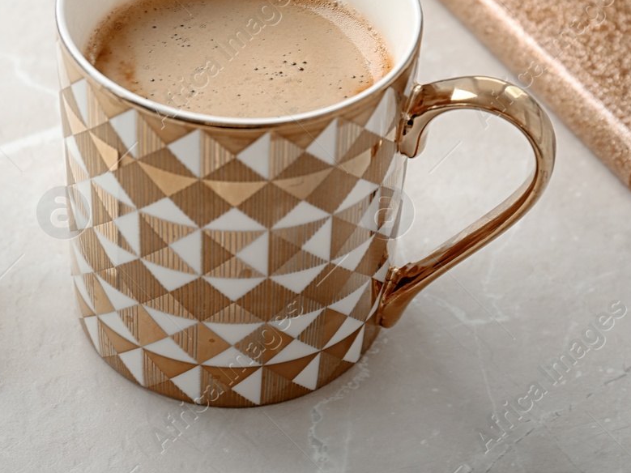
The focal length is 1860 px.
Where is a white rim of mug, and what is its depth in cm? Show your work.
Location: (236, 120)
Opposite edges: (55, 19), (420, 27)
Size in the image = √((420 − 55)² + (27 − 19)²) = 365 px
True size ≈ 7.8 cm
Distance from the camera = focal length × true size ÷ size in the image = 1860 × 7.8 ÷ 365 = 39.7 cm
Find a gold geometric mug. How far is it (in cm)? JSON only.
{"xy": [255, 191], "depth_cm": 40.5}
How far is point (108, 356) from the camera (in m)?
0.460
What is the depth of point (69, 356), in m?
0.466
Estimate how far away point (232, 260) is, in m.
0.416
